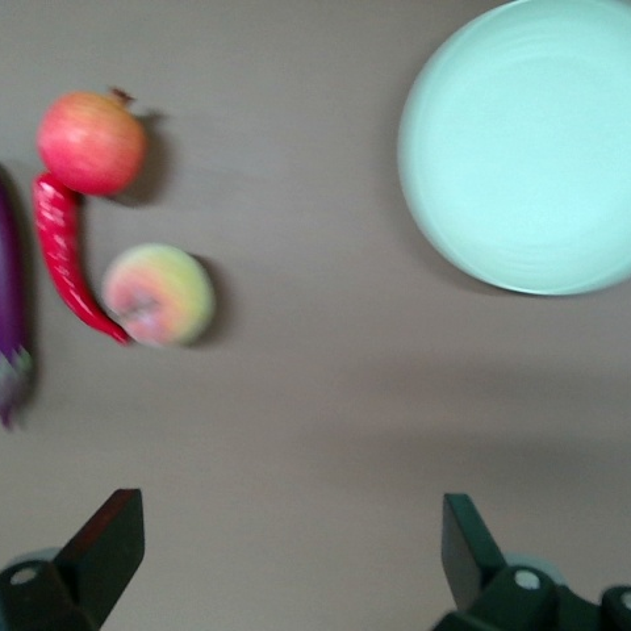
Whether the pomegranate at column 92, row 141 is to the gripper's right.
nope
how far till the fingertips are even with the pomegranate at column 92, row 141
around 0.240 m
